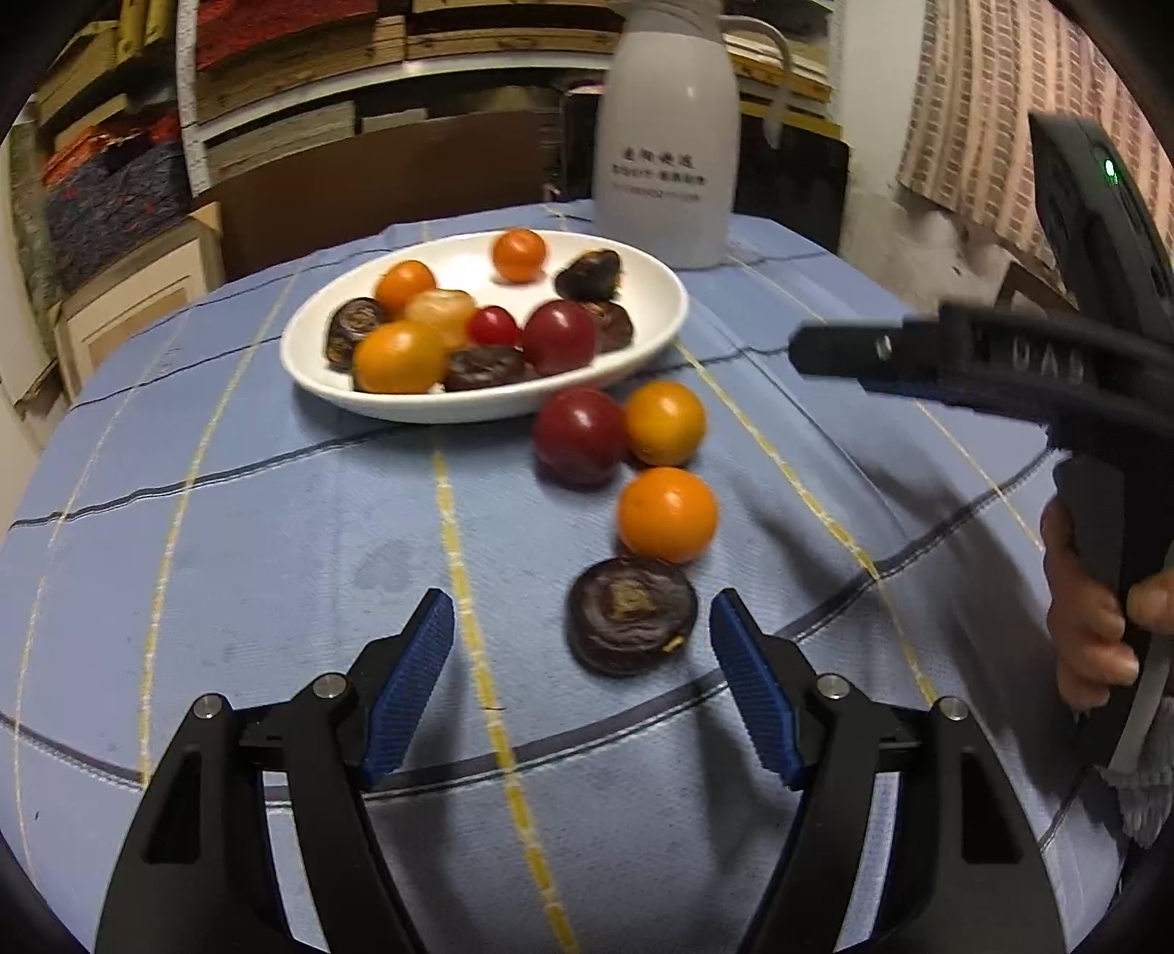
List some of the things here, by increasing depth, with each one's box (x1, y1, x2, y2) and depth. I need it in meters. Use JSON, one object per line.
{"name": "dark brown dried mushroom", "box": [568, 556, 698, 676], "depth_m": 0.132}
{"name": "orange fruit", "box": [617, 467, 719, 564], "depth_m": 0.150}
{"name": "red cherry tomato", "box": [533, 387, 627, 486], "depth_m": 0.171}
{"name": "orange fruit", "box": [352, 320, 448, 394], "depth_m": 0.175}
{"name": "orange fruit", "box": [624, 381, 707, 467], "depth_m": 0.182}
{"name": "dark brown dried mushroom", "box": [444, 345, 525, 392], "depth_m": 0.202}
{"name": "red cherry tomato", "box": [520, 299, 597, 376], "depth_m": 0.208}
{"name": "red cherry tomato", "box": [467, 306, 520, 346], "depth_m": 0.228}
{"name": "dark brown dried mushroom", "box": [324, 297, 388, 373], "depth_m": 0.231}
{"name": "dark brown dried mushroom", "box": [584, 302, 634, 354], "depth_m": 0.243}
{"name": "orange fruit", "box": [374, 260, 437, 316], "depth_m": 0.246}
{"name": "dark brown dried mushroom", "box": [554, 250, 621, 302], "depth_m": 0.246}
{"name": "white oval plate", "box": [280, 231, 688, 423], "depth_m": 0.278}
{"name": "orange fruit", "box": [492, 229, 547, 283], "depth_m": 0.309}

